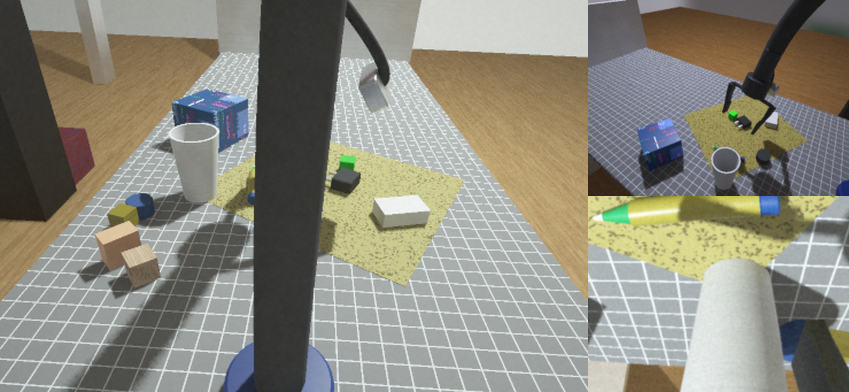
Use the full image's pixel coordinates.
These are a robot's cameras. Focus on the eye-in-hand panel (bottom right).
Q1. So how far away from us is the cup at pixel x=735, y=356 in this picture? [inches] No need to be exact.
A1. That's 8 inches.

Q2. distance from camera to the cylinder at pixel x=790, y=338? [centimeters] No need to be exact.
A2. The depth is 31 centimeters.

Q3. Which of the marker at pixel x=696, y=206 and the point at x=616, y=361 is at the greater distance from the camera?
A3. The point at x=616, y=361 is further.

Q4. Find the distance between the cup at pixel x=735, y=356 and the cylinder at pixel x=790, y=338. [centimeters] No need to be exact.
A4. Roughly 11 centimeters in a straight line.

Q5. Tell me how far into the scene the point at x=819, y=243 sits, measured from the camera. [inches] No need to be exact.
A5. 10 inches, roughly.

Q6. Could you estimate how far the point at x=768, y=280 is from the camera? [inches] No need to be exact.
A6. Estimated at 10 inches.

